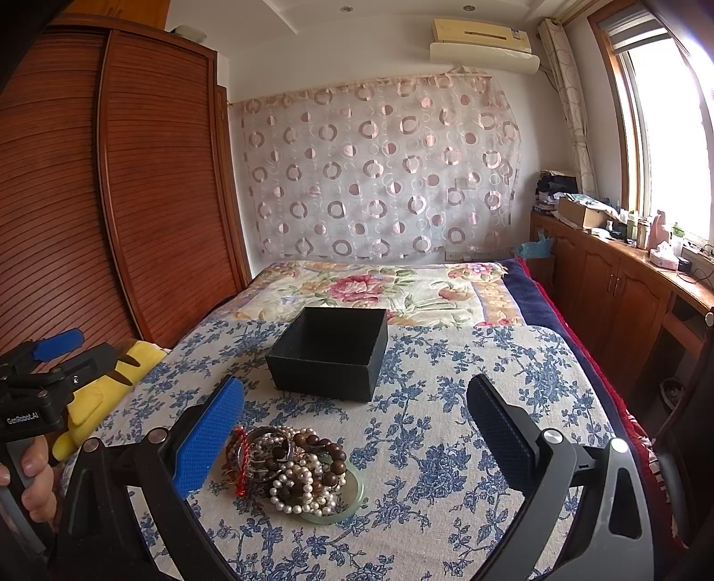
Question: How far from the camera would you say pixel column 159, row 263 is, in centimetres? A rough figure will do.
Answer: 88 centimetres

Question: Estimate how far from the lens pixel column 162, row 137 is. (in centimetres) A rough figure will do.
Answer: 77 centimetres

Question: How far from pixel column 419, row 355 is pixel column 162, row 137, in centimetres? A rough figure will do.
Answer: 123 centimetres

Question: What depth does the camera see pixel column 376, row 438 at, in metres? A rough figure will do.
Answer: 0.26 metres

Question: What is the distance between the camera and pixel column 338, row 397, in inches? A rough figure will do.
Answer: 12 inches

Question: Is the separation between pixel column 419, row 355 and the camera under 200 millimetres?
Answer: no

